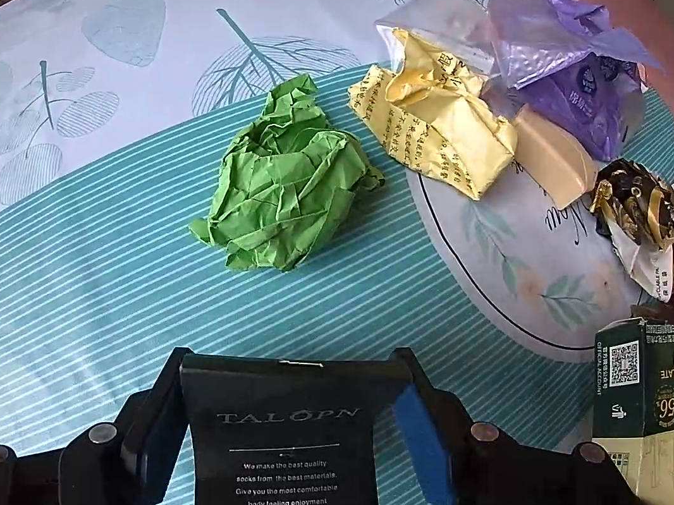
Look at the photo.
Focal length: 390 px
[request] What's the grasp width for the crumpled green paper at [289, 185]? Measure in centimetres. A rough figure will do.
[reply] 6 cm
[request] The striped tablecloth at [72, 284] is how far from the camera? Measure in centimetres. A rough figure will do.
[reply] 15 cm
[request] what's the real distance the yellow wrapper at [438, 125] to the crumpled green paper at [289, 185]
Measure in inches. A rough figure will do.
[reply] 3 in
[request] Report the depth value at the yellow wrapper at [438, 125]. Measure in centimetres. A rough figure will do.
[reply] 15 cm
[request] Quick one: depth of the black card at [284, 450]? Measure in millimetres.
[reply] 108 mm
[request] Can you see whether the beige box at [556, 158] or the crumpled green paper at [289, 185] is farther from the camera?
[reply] The beige box
